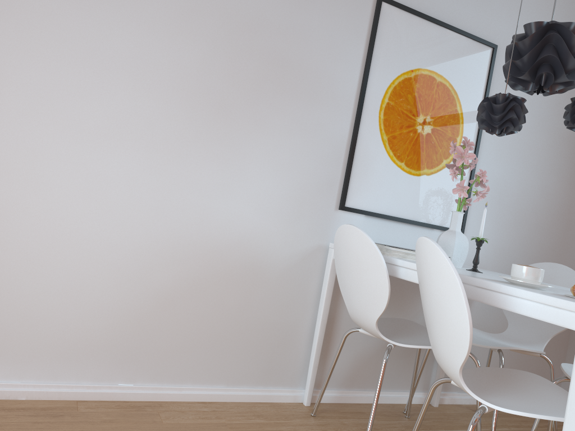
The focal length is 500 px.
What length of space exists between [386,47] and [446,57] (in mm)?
381

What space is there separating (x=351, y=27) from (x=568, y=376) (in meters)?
1.73

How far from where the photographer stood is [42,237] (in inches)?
73.7

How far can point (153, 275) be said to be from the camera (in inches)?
80.8

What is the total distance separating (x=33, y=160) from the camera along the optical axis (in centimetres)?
184

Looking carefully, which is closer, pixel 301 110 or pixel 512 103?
pixel 512 103

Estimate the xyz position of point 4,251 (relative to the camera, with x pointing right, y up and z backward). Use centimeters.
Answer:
(-98, -15, -183)

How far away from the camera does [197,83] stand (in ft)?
6.81

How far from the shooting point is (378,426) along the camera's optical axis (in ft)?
7.33

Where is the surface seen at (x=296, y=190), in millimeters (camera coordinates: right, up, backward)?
(109, 90, -2295)

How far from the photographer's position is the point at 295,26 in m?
2.24

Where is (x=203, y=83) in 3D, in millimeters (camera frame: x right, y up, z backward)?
(-289, 531, -2084)

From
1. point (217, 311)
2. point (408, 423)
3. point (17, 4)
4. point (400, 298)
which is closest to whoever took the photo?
point (17, 4)

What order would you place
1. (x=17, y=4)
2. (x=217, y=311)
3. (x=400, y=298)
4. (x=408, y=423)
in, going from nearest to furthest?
(x=17, y=4) → (x=217, y=311) → (x=408, y=423) → (x=400, y=298)

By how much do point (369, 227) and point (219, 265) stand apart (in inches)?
31.2

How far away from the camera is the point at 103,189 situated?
6.40 ft

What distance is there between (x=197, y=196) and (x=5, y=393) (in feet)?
3.38

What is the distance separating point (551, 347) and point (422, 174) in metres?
1.50

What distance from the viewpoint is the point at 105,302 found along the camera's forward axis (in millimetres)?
1982

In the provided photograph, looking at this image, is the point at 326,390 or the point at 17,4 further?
the point at 326,390

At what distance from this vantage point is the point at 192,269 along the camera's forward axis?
6.95ft

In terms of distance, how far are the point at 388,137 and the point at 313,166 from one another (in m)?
0.44

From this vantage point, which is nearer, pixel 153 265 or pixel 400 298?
pixel 153 265
